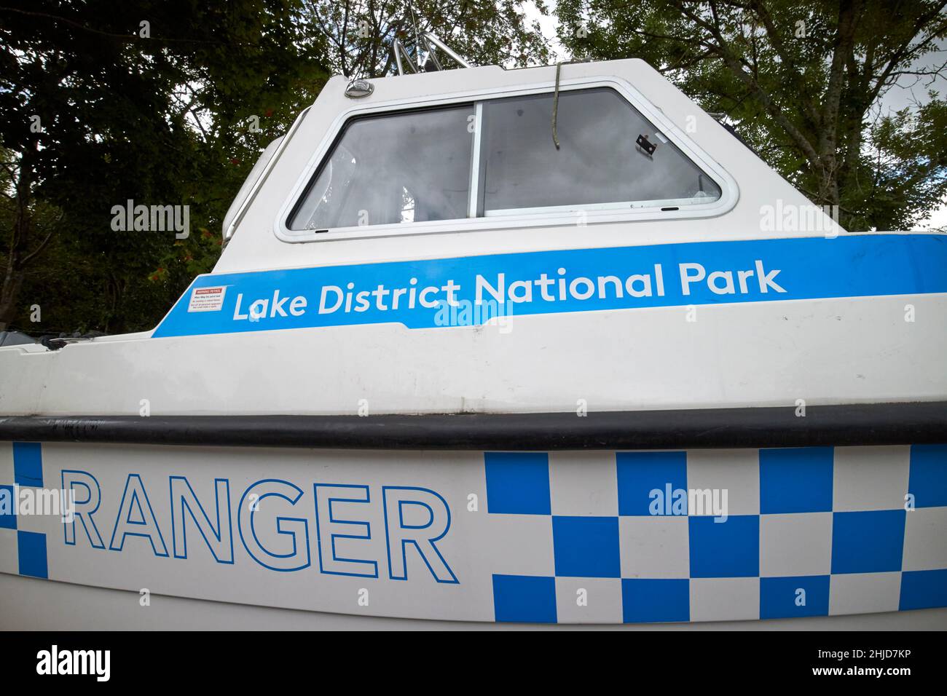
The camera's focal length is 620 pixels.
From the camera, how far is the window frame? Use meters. It's roughly 1.55 m from the lens.
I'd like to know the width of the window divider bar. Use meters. I'd put it at 0.02 m.
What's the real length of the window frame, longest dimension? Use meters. Around 1.07 m, longest side.
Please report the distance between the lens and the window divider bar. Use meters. The depth is 1.60 m.
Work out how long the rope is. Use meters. Around 0.22 m long.
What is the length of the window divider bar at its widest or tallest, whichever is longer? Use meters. I make the window divider bar about 0.30 m.
